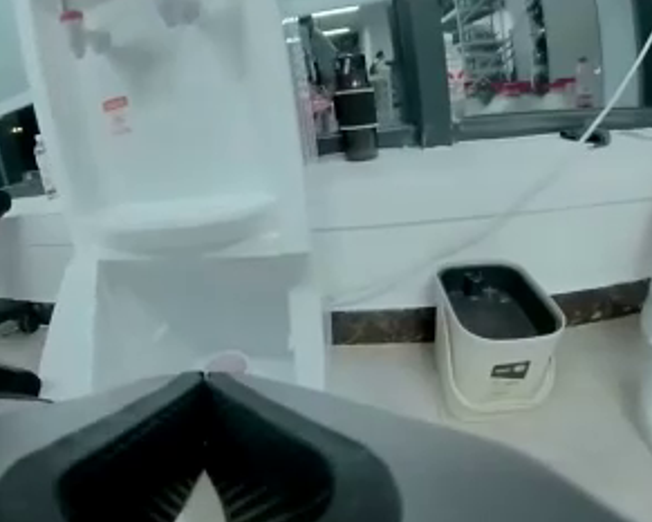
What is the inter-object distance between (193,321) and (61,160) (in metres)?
0.303

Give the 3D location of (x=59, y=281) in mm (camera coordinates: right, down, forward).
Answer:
(-713, 84, 741)

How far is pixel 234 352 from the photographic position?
20.97 inches

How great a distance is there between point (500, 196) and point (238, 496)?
27.00 inches

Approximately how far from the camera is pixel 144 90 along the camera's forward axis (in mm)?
280

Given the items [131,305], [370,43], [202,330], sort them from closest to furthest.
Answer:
[131,305] → [202,330] → [370,43]

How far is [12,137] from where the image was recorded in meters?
0.967

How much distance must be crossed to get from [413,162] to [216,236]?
0.579 m

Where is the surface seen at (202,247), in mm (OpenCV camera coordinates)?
(-121, -11, 322)

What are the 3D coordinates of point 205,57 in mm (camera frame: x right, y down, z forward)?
(-105, -192, 267)

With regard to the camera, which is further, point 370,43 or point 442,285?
point 370,43

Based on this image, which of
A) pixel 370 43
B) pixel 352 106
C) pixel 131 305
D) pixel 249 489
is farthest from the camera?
pixel 370 43

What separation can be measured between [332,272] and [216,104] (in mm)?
476

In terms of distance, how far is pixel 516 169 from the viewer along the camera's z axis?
0.661 meters

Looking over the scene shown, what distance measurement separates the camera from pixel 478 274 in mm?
696

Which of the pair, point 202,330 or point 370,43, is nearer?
point 202,330

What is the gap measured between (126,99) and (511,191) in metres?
0.671

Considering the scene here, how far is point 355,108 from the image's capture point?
757 mm

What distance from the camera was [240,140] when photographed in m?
0.303

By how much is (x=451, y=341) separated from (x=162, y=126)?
1.756 feet

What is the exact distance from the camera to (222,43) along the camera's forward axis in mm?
262

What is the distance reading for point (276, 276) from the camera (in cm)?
41.6

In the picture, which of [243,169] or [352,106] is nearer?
[243,169]
